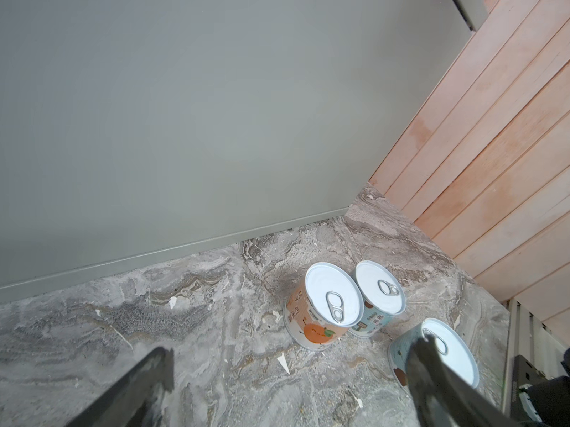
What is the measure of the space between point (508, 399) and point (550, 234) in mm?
387

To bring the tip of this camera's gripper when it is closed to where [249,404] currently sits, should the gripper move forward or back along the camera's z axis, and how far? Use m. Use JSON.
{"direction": "forward", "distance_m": 0.122}

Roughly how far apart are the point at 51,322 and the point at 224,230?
17.2 cm

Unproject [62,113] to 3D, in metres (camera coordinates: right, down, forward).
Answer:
(-0.127, -0.053, 0.139)

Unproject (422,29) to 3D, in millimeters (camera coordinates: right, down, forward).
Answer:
(152, -190, 270)

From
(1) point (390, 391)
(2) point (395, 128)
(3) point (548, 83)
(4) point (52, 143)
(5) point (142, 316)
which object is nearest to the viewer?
(4) point (52, 143)

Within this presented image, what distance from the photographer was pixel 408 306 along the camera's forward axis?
0.40 metres

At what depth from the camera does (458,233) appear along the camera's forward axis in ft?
2.13

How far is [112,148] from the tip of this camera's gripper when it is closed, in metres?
0.17

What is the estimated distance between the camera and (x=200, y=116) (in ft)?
0.62

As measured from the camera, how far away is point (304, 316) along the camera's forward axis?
0.25 metres

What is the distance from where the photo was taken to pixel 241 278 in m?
0.30

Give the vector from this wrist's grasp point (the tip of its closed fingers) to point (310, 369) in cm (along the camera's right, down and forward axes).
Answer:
(2.8, 10.7, 16.6)

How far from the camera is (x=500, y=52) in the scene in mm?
556

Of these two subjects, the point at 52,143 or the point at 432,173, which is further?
the point at 432,173

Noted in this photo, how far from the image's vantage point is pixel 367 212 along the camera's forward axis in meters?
0.58

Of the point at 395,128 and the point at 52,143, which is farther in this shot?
the point at 395,128

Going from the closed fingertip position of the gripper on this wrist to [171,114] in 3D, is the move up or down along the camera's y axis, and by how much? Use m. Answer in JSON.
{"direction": "up", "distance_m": 0.120}

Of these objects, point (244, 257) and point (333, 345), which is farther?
point (244, 257)

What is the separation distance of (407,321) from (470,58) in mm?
616

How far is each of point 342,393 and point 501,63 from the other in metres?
0.73

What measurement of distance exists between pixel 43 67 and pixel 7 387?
0.20m

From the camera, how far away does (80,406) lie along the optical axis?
0.564 feet

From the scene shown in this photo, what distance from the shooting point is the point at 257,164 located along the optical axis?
0.26 metres

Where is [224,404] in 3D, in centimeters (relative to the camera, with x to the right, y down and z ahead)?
(-5.3, 15.7, 20.7)

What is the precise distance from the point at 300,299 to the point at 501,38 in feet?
2.38

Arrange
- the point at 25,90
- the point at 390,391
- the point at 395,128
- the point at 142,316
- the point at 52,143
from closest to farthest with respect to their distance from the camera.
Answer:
the point at 25,90
the point at 52,143
the point at 142,316
the point at 390,391
the point at 395,128
